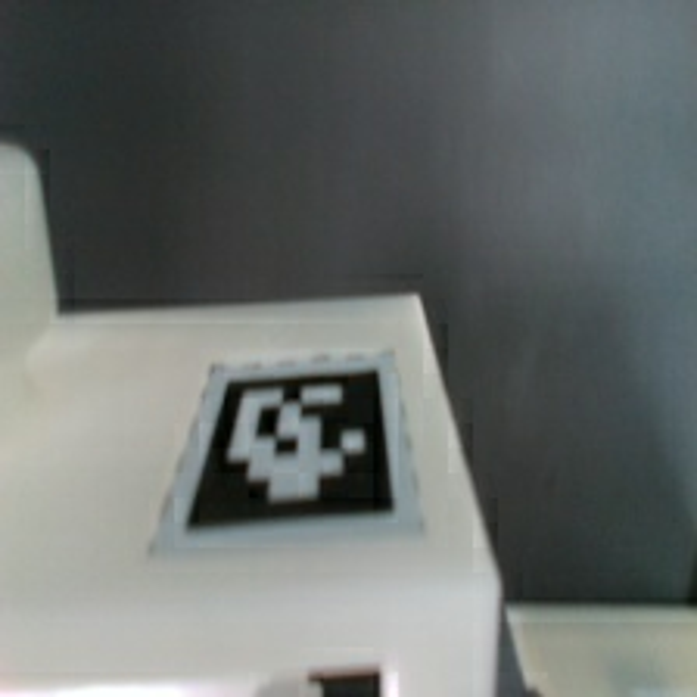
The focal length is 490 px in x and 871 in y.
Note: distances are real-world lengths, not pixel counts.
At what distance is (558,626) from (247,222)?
14.6 centimetres

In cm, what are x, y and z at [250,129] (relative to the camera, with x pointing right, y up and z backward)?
(-3.0, 3.5, -14.3)

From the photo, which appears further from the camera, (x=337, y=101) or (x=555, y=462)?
(x=555, y=462)

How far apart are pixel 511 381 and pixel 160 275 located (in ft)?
0.384

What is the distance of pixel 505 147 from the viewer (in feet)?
0.505

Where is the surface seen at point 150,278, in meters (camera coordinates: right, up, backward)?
(-0.061, 0.011, -0.148)

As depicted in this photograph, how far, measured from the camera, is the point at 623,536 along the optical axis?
0.191m

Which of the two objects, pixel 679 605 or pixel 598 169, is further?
pixel 679 605

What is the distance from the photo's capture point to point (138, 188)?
143 millimetres

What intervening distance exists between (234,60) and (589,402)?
13.6cm

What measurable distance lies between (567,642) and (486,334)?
0.081 meters

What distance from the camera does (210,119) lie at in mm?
141

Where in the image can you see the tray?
[219, 374]

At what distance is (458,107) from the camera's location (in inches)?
5.89

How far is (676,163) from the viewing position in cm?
16.3

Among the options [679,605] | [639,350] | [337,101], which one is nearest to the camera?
[337,101]

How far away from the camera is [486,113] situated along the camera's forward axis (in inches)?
5.95

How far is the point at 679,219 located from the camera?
16.7 cm
